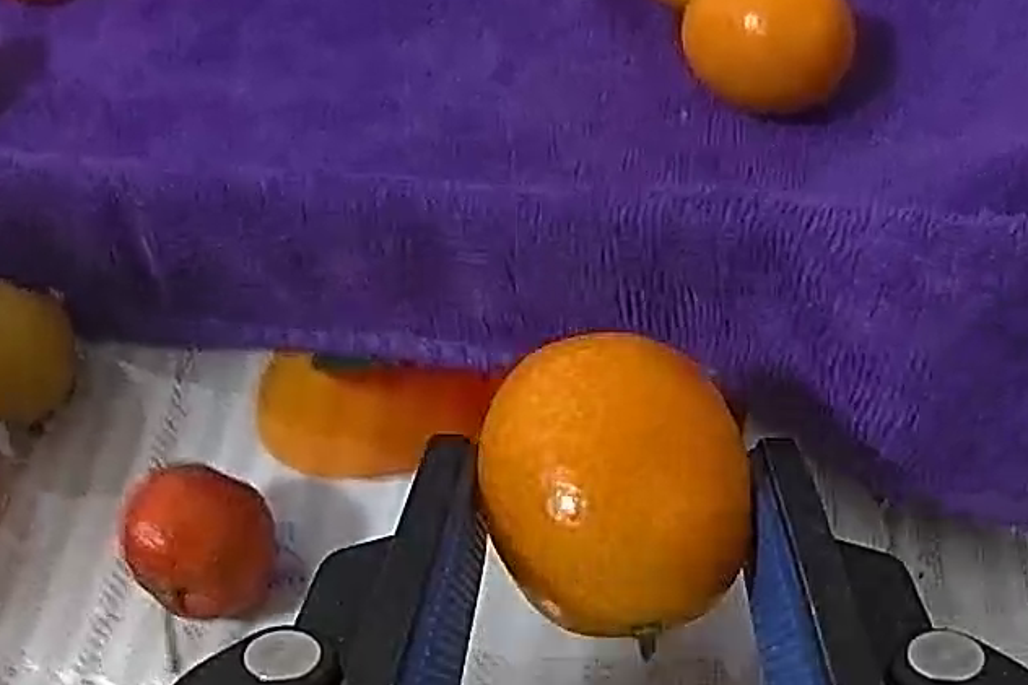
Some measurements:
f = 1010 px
need width of the orange at pixel (x=607, y=451) About 29 mm.
